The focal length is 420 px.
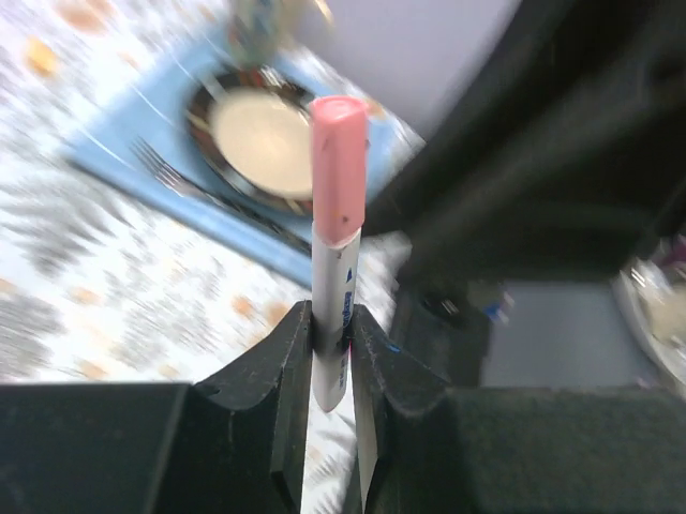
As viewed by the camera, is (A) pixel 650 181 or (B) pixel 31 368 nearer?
(A) pixel 650 181

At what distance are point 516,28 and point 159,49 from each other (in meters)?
0.497

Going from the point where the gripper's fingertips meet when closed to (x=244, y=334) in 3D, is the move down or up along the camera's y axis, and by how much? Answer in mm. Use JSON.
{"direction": "down", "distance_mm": 50}

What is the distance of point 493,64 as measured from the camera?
0.413 feet

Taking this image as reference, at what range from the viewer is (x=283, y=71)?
0.603 m

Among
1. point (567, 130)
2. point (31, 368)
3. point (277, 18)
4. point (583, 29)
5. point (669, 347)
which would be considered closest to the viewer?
point (567, 130)

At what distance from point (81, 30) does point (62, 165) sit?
189 millimetres

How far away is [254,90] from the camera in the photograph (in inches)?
20.56

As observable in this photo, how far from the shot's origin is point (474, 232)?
10.5 centimetres

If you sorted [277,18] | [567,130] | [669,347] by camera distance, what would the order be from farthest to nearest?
[669,347] → [277,18] → [567,130]

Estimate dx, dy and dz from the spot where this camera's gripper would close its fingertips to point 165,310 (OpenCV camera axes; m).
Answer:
(-0.144, 0.024, 0.211)

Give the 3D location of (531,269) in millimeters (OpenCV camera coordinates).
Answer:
(56, 2, 120)

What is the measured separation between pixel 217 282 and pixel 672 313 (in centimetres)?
79.6

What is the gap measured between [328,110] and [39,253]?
13.34 inches

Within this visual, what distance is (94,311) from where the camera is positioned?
1.086 feet

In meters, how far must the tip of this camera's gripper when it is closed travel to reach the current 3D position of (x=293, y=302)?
0.283

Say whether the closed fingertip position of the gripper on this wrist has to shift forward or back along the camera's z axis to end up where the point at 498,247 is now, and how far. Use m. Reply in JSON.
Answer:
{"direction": "back", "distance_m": 0.039}

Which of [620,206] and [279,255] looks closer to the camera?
[620,206]

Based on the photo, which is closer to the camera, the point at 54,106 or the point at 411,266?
the point at 411,266

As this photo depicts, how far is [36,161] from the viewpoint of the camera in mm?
363

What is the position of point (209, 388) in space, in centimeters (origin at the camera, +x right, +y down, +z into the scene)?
(-2.2, 2.3, 7.4)

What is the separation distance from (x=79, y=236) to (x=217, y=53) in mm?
321

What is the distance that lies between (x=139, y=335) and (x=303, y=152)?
0.968 ft

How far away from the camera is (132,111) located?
0.427 m

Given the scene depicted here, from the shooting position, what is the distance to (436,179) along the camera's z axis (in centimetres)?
13.8

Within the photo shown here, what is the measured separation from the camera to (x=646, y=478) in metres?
0.030

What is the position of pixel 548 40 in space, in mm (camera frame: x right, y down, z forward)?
(64, -66, 125)
